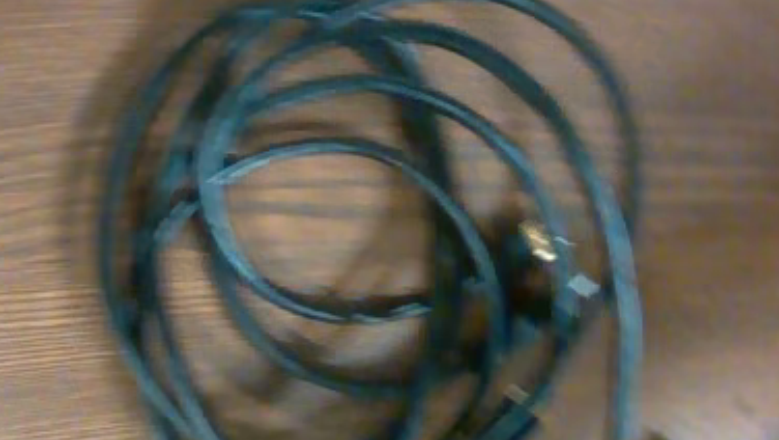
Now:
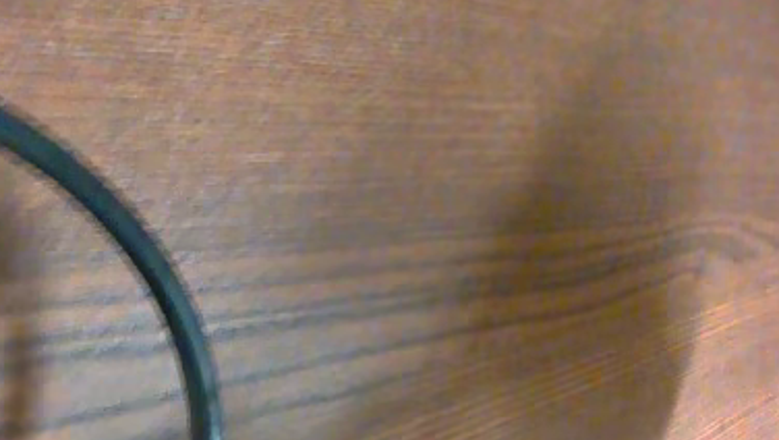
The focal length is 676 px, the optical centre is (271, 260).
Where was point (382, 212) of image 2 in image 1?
[726, 97]
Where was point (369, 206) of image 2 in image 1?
[718, 92]
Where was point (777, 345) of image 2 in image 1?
out of view
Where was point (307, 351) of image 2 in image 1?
[671, 178]
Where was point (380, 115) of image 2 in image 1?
[729, 32]
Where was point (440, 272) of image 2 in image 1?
[769, 142]
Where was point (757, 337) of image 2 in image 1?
out of view
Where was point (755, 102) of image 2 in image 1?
out of view
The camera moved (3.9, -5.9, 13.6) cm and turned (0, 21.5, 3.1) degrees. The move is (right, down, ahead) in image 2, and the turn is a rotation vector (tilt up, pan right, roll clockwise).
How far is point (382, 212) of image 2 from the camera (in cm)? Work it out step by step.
Match in image 1: (726, 97)
Lens distortion: small
Corrected for the turn = (726, 97) rotated by (0, -21.5, -3.1) degrees = (413, 107)
Shift in y = 107 − 212 = -105 px
Pixels from centre = 107 − 260 = -153 px
Depth = (focal length × move down − pixels from centre × move ahead) / shift = (676 × (-5.9) − (-153) × 13.6) / (-105) = (-3988.4 − (-2080.8)) / (-105) = -1907.6 / (-105) = 18.2 cm
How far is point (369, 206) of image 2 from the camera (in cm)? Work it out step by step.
Match in image 1: (718, 92)
Lens distortion: small
Corrected for the turn = (718, 92) rotated by (0, -21.5, -3.1) degrees = (407, 102)
Shift in y = 102 − 206 = -104 px
Pixels from centre = 102 − 260 = -158 px
Depth = (focal length × move down − pixels from centre × move ahead) / shift = (676 × (-5.9) − (-158) × 13.6) / (-104) = (-3988.4 − (-2148.8)) / (-104) = -1839.6 / (-104) = 17.7 cm
